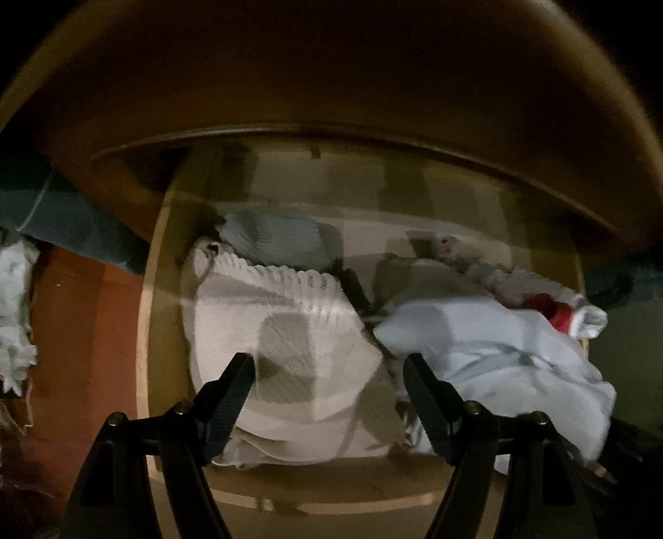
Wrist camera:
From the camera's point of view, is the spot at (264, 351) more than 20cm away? no
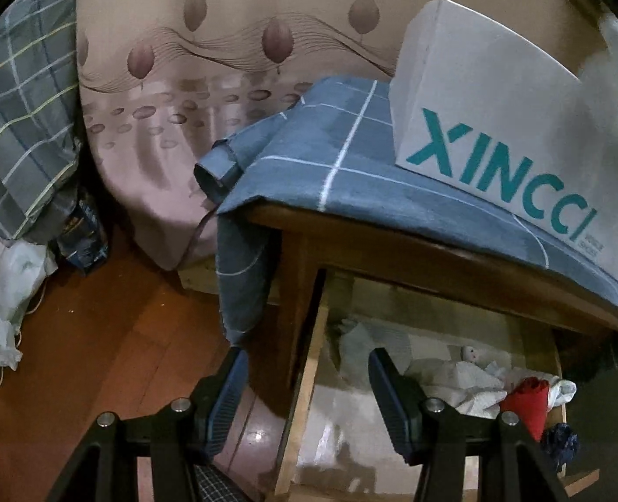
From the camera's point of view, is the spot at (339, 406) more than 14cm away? yes
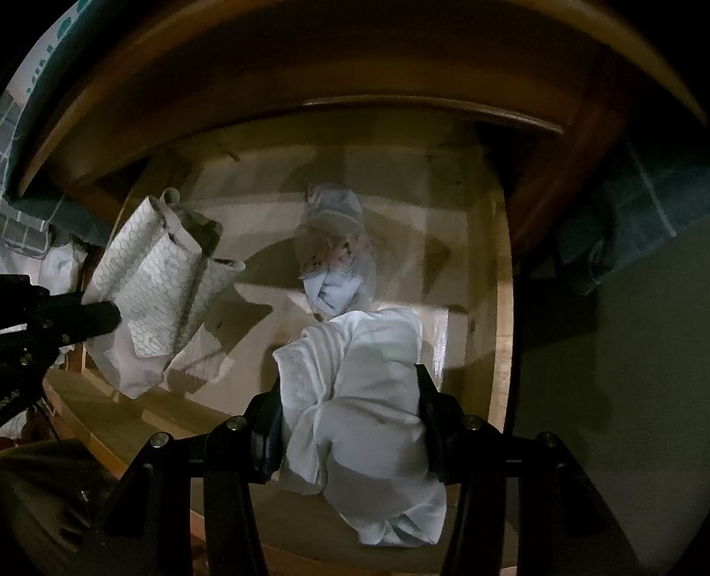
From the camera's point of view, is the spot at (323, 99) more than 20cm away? no
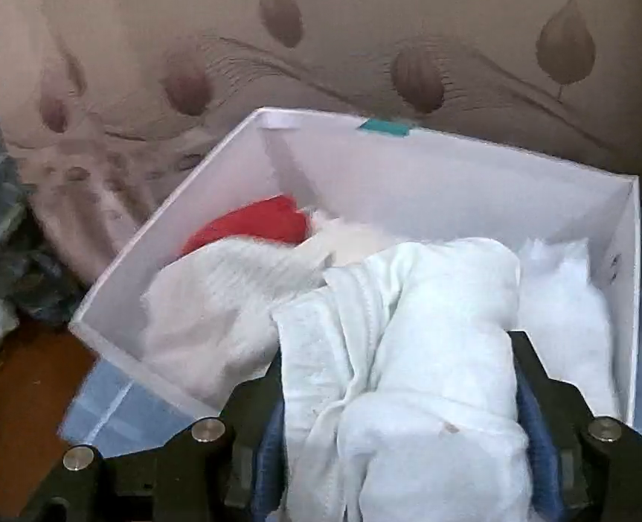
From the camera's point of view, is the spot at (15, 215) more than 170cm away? no
